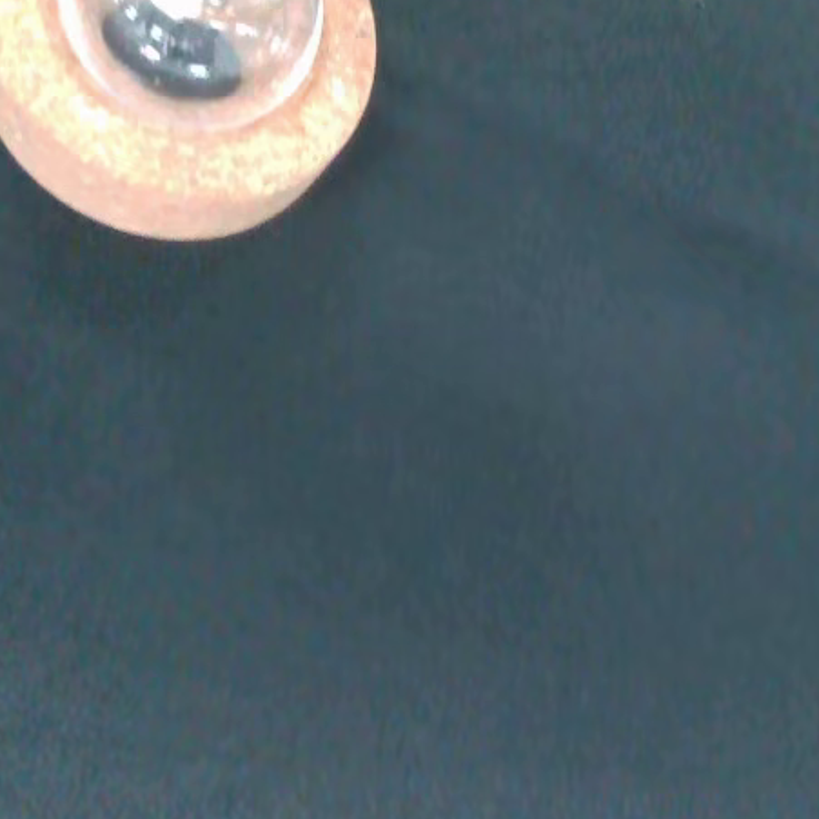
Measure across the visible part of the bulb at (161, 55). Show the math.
Real size ≈ 4.5 cm
Edge pixels: (77, 55), (315, 55)
Size in pixels = 315 − 77 = 238 px
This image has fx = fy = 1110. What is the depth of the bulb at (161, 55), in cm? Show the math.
Distance = focal length × real size ÷ size in pixels = 1110 × 4.5 ÷ 238 = 21.0 cm
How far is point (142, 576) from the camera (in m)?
0.235
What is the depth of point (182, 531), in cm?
24.0
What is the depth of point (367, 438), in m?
0.259
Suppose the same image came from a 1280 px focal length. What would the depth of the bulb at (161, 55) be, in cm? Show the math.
Distance = focal length × real size ÷ size in pixels = 1280 × 4.5 ÷ 238 = 24.2 cm
